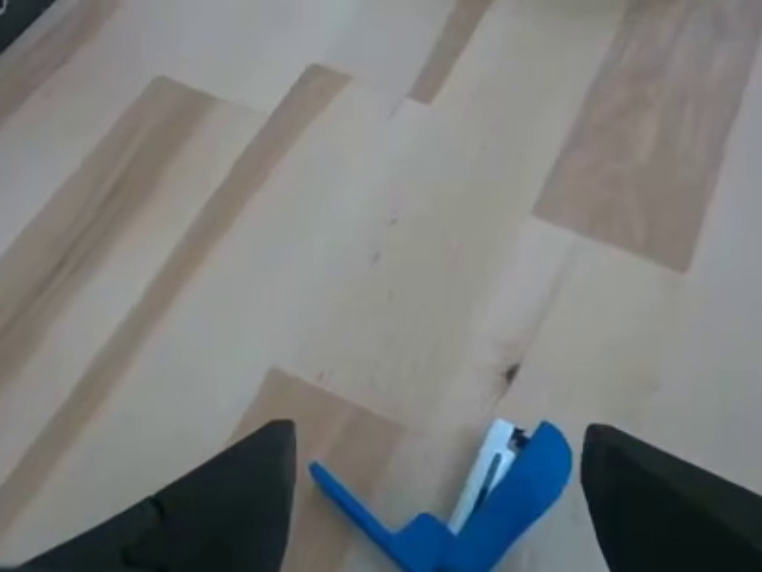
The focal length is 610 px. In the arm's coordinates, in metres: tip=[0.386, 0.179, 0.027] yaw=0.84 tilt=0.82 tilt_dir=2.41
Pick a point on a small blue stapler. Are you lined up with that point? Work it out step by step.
Small blue stapler: at (461, 514)
Where the gripper would land if it went straight down: (428, 491)
Error right in the picture ~ 0.006 m
Error up in the picture ~ -0.007 m
Picture right, in the arm's axes = (cos(yaw), sin(yaw)) = (cos(0.84), sin(0.84)) = (0.667, 0.745)
Picture up, in the arm's axes = (-sin(yaw), cos(yaw)) = (-0.745, 0.667)
Move = error right * picture right + error up * picture up = 0.006 * (0.667, 0.745) + (-0.007) * (-0.745, 0.667) = (0.009, 0.000) m
Target = tip + move = (0.386, 0.179) + (0.009, 0.000) = (0.395, 0.179) m
Length of the move = sqrt(0.009**2 + 0.000**2) = 0.009 m
Lined up (within 0.02 m)? 0.009 < 0.02, so yes
